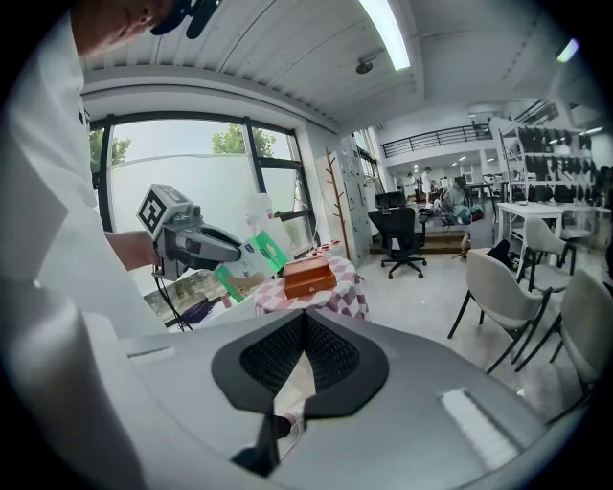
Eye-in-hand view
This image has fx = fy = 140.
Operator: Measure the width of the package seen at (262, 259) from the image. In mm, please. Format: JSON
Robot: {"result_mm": 57}
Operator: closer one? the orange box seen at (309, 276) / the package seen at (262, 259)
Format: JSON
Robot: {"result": "package"}
